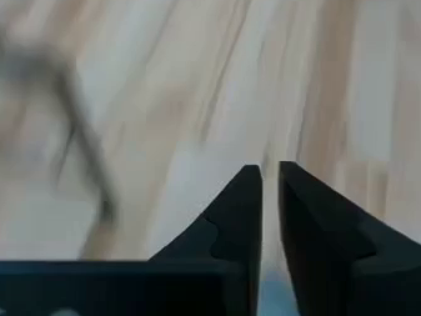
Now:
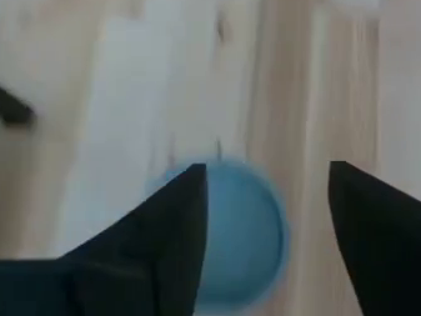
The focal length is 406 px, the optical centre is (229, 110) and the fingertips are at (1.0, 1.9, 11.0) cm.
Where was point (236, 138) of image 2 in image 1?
[272, 256]
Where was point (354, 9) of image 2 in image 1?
[369, 160]
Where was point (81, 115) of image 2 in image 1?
[152, 215]
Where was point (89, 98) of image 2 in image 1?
[160, 202]
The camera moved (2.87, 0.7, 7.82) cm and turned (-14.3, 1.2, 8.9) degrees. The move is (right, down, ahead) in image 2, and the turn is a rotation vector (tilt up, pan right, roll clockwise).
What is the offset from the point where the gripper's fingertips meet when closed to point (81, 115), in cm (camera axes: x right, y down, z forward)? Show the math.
Same point in image 1: (152, 215)
Lens distortion: small
Corrected for the turn = (152, 215) rotated by (14.3, -1.2, -8.9) degrees = (155, 123)
Disparity in x = 155 - 81 = 74 px
Pixels from centre = 155 - 229 = -74 px
Depth = (focal length * move right - pixels from centre * move ahead) / disparity = (406 * 2.87 - (-74) * 7.82) / 74 = (1165.22 - (-578.68)) / 74 = 1743.9 / 74 = 23.6 cm
Right of the camera = (x - centre x) * depth / focal length = (81 - 229) * 23.6 / 406 = -8.6 cm
Down from the camera = (y - centre y) * depth / focal length = (115 - 110) * 23.6 / 406 = 0.3 cm
From the fingertips = (right, down, depth) - fingertips = (-8.6, 0.3, 23.6) - (1.0, 1.9, 11.0) = (-9.6, -1.6, 12.6) cm
If I closed now, would that point be between the fingertips? no
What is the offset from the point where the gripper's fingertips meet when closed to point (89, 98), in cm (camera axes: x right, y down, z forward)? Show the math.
Same point in image 1: (160, 202)
Lens distortion: small
Corrected for the turn = (160, 202) rotated by (14.3, -1.2, -8.9) degrees = (160, 110)
Disparity in x = 160 - 89 = 71 px
Pixels from centre = 160 - 229 = -69 px
Depth = (focal length * move right - pixels from centre * move ahead) / disparity = (406 * 2.87 - (-69) * 7.82) / 71 = (1165.22 - (-539.58)) / 71 = 1704.8 / 71 = 24.0 cm
Right of the camera = (x - centre x) * depth / focal length = (89 - 229) * 24.0 / 406 = -8.3 cm
Down from the camera = (y - centre y) * depth / focal length = (98 - 110) * 24.0 / 406 = -0.7 cm
From the fingertips = (right, down, depth) - fingertips = (-8.3, -0.7, 24.0) - (1.0, 1.9, 11.0) = (-9.3, -2.6, 13.0) cm
If I closed now, would that point be between the fingertips? no
